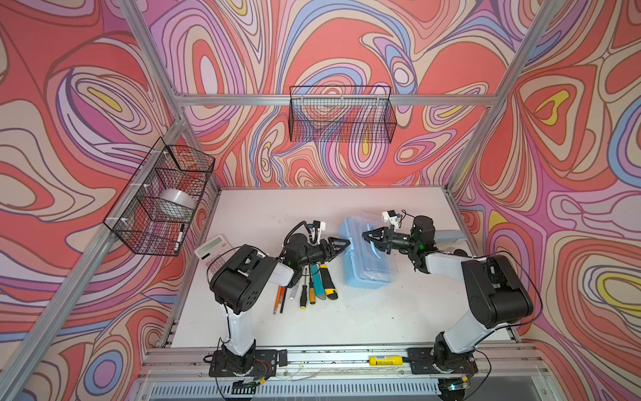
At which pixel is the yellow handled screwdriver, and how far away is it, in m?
(312, 293), 0.874 m
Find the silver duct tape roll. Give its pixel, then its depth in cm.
(180, 204), 71.4 cm
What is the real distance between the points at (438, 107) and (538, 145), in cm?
36.6
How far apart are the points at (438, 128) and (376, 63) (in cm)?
39.5
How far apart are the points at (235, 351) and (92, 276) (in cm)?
37.2
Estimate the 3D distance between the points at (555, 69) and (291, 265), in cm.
97.9
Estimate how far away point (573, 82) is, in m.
0.656
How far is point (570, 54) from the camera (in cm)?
66.8
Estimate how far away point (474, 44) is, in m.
0.813
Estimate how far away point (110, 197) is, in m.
0.651
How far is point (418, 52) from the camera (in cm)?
83.8
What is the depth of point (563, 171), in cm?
68.2
